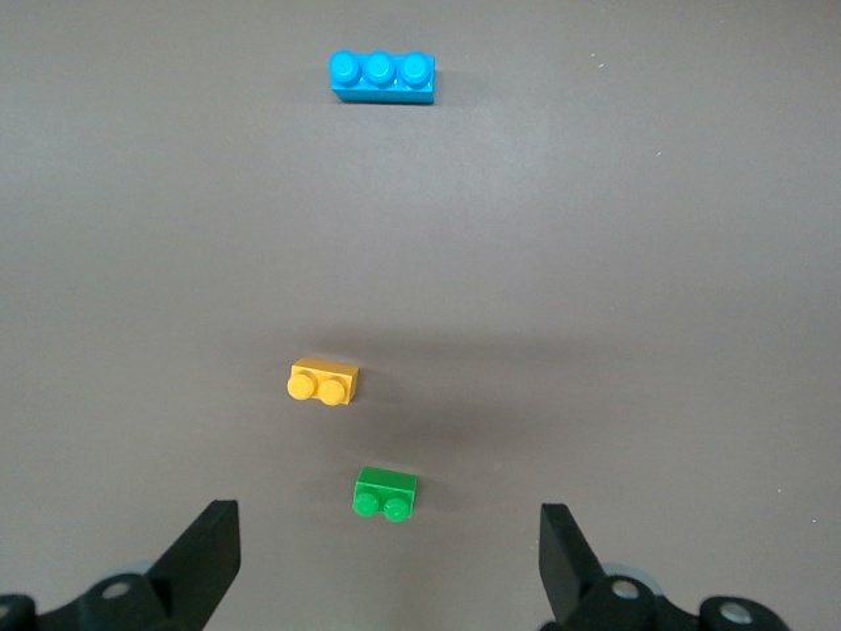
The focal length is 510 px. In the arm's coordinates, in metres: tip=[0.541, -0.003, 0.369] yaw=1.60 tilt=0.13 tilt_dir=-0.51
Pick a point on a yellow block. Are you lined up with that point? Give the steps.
Yellow block: at (322, 380)
Spot straight below the gripper: (438, 309)
Offset right in the picture ~ -0.115 m
Offset up in the picture ~ -0.064 m
Picture right, in the arm's axes = (cos(yaw), sin(yaw)) = (cos(1.60), sin(1.60)) = (-0.029, 1.000)
Picture up, in the arm's axes = (-sin(yaw), cos(yaw)) = (-1.000, -0.029)
Move = offset right * picture right + offset up * picture up = -0.115 * (-0.029, 1.000) + (-0.064) * (-1.000, -0.029) = (0.067, -0.113) m
Goal = tip + move = (0.541, -0.003) + (0.067, -0.113) = (0.608, -0.116) m
Distance to move = sqrt(0.067**2 + (-0.113)**2) = 0.131 m
Lined up (within 0.02 m)? 0.131 >= 0.02, so no
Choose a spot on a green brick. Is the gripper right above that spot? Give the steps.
Green brick: at (384, 492)
Spot straight below the gripper: (438, 309)
Offset right in the picture ~ -0.056 m
Offset up in the picture ~ -0.184 m
Picture right, in the arm's axes = (cos(yaw), sin(yaw)) = (cos(1.60), sin(1.60)) = (-0.029, 1.000)
Picture up, in the arm's axes = (-sin(yaw), cos(yaw)) = (-1.000, -0.029)
Move = offset right * picture right + offset up * picture up = -0.056 * (-0.029, 1.000) + (-0.184) * (-1.000, -0.029) = (0.186, -0.051) m
Goal = tip + move = (0.541, -0.003) + (0.186, -0.051) = (0.727, -0.054) m
Distance to move = sqrt(0.186**2 + (-0.051)**2) = 0.193 m
Lined up (within 0.02 m)? 0.193 >= 0.02, so no
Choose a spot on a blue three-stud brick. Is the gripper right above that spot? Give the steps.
Blue three-stud brick: at (377, 78)
Spot straight below the gripper: (438, 309)
Offset right in the picture ~ -0.049 m
Offset up in the picture ~ 0.218 m
Picture right, in the arm's axes = (cos(yaw), sin(yaw)) = (cos(1.60), sin(1.60)) = (-0.029, 1.000)
Picture up, in the arm's axes = (-sin(yaw), cos(yaw)) = (-1.000, -0.029)
Move = offset right * picture right + offset up * picture up = -0.049 * (-0.029, 1.000) + 0.218 * (-1.000, -0.029) = (-0.217, -0.055) m
Goal = tip + move = (0.541, -0.003) + (-0.217, -0.055) = (0.324, -0.058) m
Distance to move = sqrt((-0.217)**2 + (-0.055)**2) = 0.224 m
Lined up (within 0.02 m)? 0.224 >= 0.02, so no
